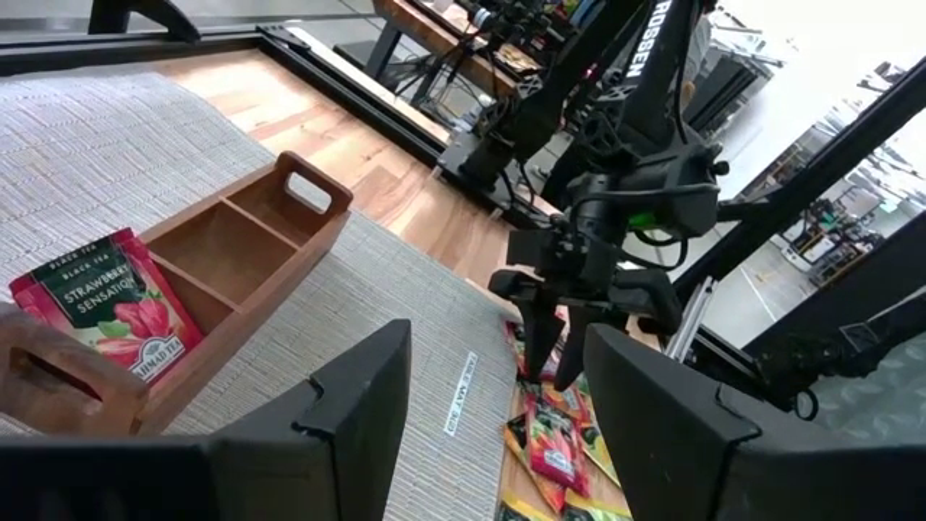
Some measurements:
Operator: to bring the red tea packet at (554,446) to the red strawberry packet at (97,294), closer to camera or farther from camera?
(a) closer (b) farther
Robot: (a)
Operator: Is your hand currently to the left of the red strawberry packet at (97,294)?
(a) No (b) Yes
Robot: (a)
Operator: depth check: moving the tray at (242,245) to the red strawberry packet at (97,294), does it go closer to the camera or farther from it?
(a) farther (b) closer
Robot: (b)
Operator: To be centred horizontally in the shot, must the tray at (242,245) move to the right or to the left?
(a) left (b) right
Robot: (b)
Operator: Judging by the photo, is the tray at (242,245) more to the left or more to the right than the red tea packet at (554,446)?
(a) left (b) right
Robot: (a)
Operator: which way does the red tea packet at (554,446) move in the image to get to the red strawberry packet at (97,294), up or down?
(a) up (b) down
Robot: (a)
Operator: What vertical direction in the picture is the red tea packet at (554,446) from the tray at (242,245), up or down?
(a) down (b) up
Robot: (a)
